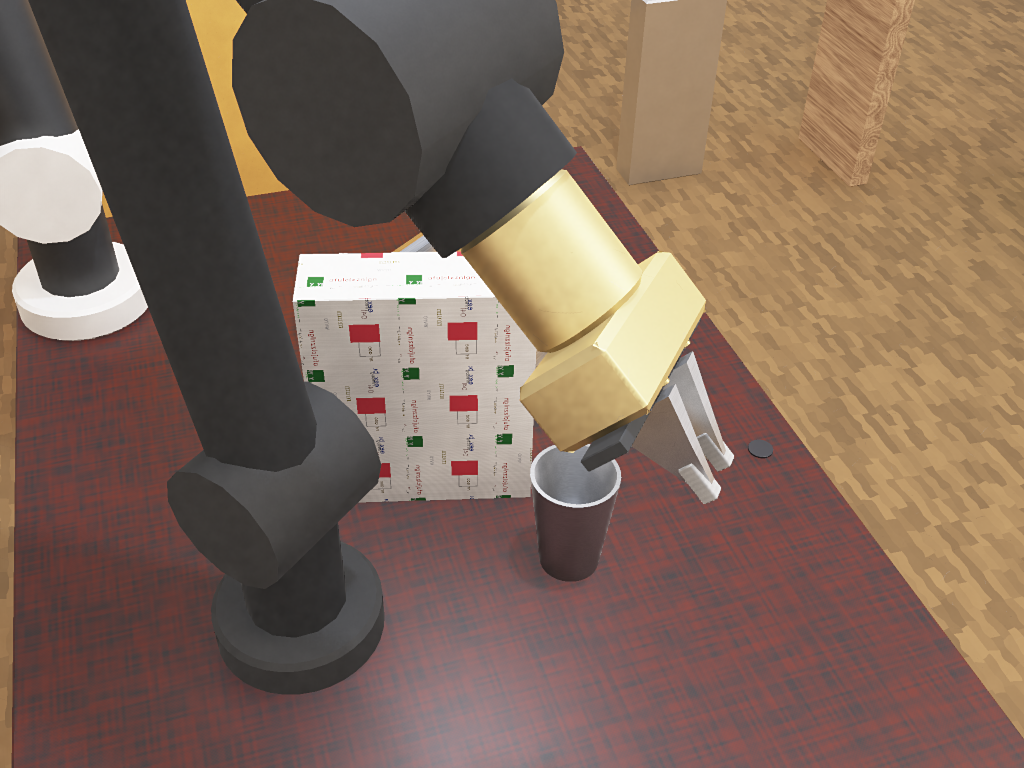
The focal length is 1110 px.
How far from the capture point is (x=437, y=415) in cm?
84.9

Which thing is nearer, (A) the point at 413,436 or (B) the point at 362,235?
(A) the point at 413,436

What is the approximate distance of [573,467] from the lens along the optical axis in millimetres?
841

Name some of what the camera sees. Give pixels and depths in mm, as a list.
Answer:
- coin (760, 448): 962 mm

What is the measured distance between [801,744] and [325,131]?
1.782 feet

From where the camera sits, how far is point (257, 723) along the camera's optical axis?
75.5 centimetres

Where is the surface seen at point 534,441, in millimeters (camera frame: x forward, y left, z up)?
(967, -20, -50)

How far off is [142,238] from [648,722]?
1.506 feet

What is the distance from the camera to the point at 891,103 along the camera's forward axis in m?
3.083

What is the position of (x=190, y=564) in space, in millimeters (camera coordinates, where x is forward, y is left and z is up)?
(858, 249, -140)

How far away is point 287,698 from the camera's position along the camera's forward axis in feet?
2.526

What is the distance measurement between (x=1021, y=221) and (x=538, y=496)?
224.4 centimetres

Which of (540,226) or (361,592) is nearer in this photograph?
(540,226)

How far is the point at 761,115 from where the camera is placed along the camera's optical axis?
9.896 ft

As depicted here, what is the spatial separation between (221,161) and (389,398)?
0.295m

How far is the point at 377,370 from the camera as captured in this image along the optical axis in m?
0.816

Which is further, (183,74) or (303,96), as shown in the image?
(183,74)

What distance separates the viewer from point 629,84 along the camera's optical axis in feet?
8.526
